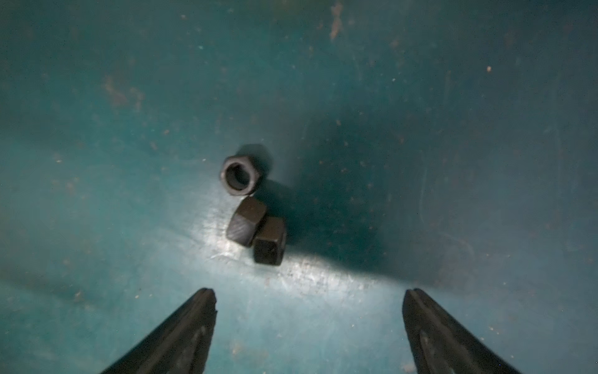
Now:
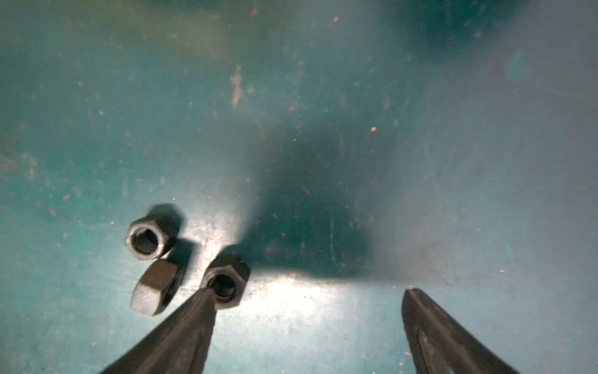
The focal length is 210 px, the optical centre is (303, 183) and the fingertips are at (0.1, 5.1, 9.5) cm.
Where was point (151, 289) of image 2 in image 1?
[246, 220]
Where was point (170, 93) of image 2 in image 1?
[267, 25]
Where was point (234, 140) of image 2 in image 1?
[327, 78]
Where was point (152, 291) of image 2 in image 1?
[247, 223]
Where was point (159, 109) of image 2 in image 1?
[255, 44]
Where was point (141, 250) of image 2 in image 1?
[233, 185]
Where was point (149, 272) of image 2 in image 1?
[242, 206]
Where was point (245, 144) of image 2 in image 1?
[339, 83]
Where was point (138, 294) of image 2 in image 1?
[234, 224]
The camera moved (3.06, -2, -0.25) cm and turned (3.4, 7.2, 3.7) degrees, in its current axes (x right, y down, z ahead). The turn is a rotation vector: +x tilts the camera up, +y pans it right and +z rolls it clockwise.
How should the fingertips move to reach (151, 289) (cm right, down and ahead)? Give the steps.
In image 1: (246, 220)
Lens distortion: small
With the camera's turn undone = (246, 220) rotated by (-3.4, -7.2, -3.7) degrees = (219, 240)
Shift in x = 219 - 151 = 68 px
Pixels from centre = 219 - 303 = -84 px
Depth = (focal length × move right - pixels from centre × move ahead) / shift = (210 × 3.06 - (-84) × (-0.25)) / 68 = (642.6 - 21) / 68 = 621.6 / 68 = 9.1 cm
Right of the camera ≈ -6.7 cm
Down from the camera ≈ 4.3 cm
Offset = (right, down, depth) - fingertips = (-6.7, 4.3, 9.1) - (0.1, 5.1, 9.5) = (-6.8, -0.8, -0.4) cm
Between the fingers? no
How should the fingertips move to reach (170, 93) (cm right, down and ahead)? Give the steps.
In image 1: (267, 25)
Lens distortion: small
With the camera's turn undone = (267, 25) rotated by (-3.4, -7.2, -3.7) degrees = (231, 42)
Shift in x = 231 - 170 = 61 px
Pixels from centre = 231 - 303 = -72 px
Depth = (focal length × move right - pixels from centre × move ahead) / shift = (210 × 3.06 - (-72) × (-0.25)) / 61 = (642.6 - 18) / 61 = 624.6 / 61 = 10.2 cm
Right of the camera ≈ -6.5 cm
Down from the camera ≈ -4.1 cm
Offset = (right, down, depth) - fingertips = (-6.5, -4.1, 10.2) - (0.1, 5.1, 9.5) = (-6.6, -9.2, 0.7) cm
Between the fingers? no
